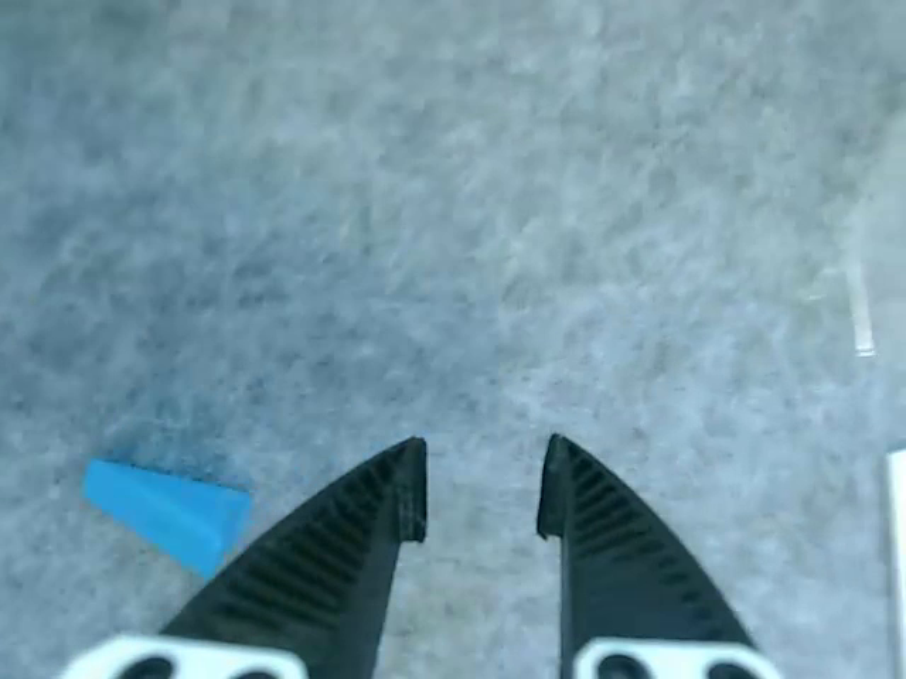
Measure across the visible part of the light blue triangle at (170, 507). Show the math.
True size ≈ 3.5 cm
Opposite edges: (88, 466), (235, 540)
Size in pixels = √((235 - 88)² + (540 - 466)²) = 165 px
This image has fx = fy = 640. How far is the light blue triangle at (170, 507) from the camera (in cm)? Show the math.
Depth = focal length · true size / size in pixels = 640 · 3.5 / 165 = 13.6 cm
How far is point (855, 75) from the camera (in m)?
0.149
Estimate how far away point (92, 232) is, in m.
0.130
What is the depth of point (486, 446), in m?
0.145
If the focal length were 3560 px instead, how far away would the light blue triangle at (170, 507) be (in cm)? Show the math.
Depth = focal length · true size / size in pixels = 3560 · 3.5 / 165 = 75.5 cm
